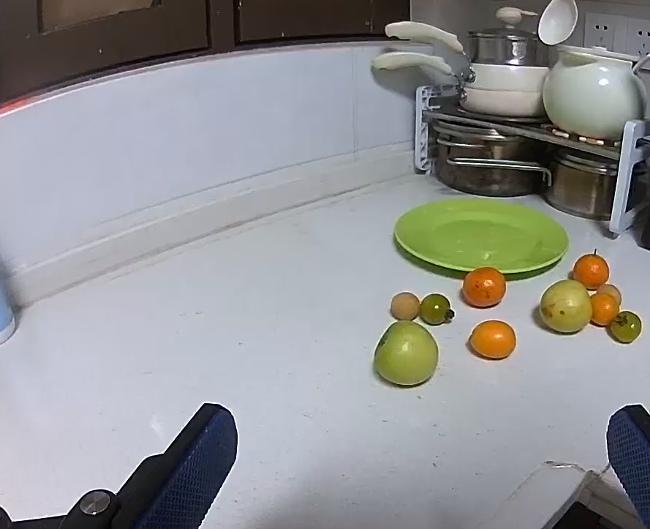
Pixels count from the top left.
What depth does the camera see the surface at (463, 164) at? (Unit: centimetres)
63.4 cm
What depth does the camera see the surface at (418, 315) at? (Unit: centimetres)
42.1 cm
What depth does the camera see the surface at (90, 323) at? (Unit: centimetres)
46.7 cm
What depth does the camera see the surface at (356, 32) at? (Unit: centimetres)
73.9 cm
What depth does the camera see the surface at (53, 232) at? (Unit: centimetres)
53.4 cm
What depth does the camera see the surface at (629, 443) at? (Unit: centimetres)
7.8 cm
